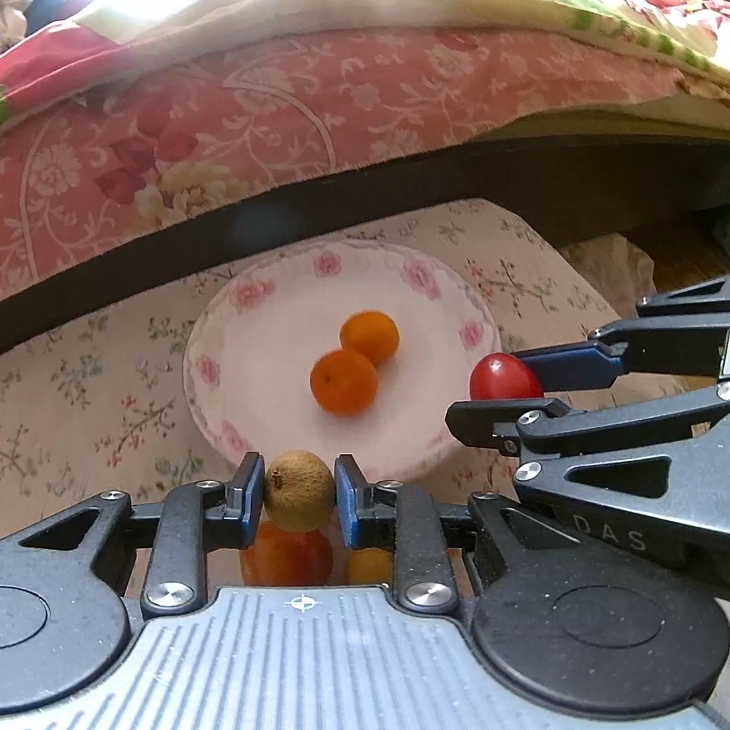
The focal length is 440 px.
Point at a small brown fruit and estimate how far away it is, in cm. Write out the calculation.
Position in the image: (298, 479)
Edges: (299, 450), (299, 531)
Size in the image = 531 - 450 = 81 px
Physical size ≈ 2.8 cm
Distance = focal length · physical size / size in the image = 440 · 2.8 / 81 = 15.2 cm
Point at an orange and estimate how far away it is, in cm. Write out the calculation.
Position in the image: (344, 378)
Edges: (325, 354), (362, 410)
Size in the image = √((362 - 325)² + (410 - 354)²) = 67 px
Physical size ≈ 3.6 cm
Distance = focal length · physical size / size in the image = 440 · 3.6 / 67 = 23.6 cm
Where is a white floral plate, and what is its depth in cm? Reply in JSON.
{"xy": [259, 336], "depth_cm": 28.6}
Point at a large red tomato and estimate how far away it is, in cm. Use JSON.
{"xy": [500, 376], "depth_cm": 15.6}
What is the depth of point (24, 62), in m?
0.220
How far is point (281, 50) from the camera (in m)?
0.272
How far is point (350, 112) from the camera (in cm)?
30.0
